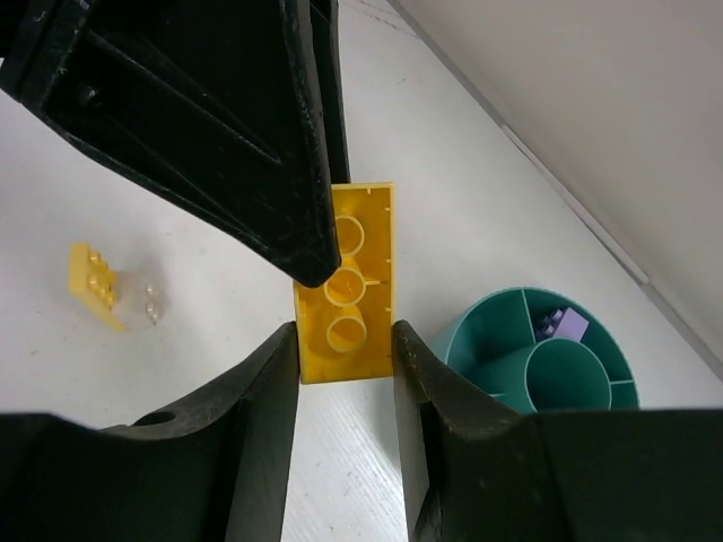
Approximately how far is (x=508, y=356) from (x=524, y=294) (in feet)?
0.153

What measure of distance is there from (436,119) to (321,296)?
41.1 centimetres

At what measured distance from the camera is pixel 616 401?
1.057ft

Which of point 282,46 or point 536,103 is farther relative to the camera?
point 536,103

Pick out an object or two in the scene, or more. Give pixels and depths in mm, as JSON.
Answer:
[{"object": "teal dish", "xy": [465, 339], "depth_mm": 372}, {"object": "long yellow lego", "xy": [347, 282], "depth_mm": 138}]

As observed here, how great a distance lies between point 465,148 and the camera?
0.489 m

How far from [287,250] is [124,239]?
0.308 metres

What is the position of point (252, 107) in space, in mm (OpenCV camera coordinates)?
(-26, -39, 104)

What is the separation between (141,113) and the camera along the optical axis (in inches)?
4.05

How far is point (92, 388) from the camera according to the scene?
1.071 ft

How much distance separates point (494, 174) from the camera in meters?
0.483

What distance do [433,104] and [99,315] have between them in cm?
39.4

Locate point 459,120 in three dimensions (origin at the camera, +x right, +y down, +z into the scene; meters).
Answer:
(0.107, -0.173, 0.501)

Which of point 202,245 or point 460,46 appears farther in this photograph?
point 460,46

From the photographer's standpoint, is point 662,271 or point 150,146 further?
point 662,271

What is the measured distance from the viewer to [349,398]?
14.31 inches

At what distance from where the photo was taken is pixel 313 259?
0.411 feet

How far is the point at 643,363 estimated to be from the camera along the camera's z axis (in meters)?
0.434
